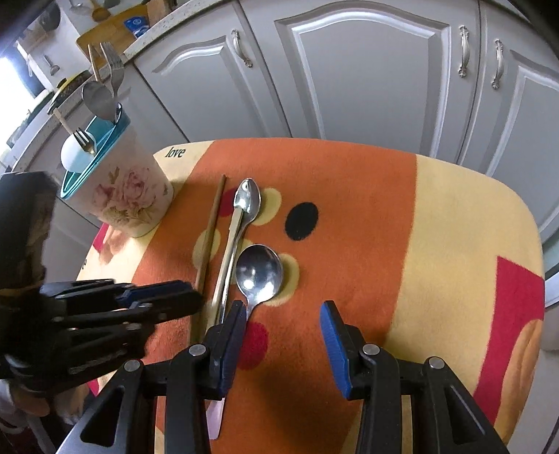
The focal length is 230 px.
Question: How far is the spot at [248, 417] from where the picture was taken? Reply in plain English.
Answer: The spot at [248, 417] is at a depth of 11.4 cm.

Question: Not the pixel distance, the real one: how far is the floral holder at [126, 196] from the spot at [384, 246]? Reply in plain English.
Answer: The estimated distance from the spot at [384, 246] to the floral holder at [126, 196] is 24.7 cm.

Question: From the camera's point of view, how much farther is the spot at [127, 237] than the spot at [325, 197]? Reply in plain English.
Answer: The front-to-back separation from the spot at [325, 197] back to the spot at [127, 237] is 6.7 cm.

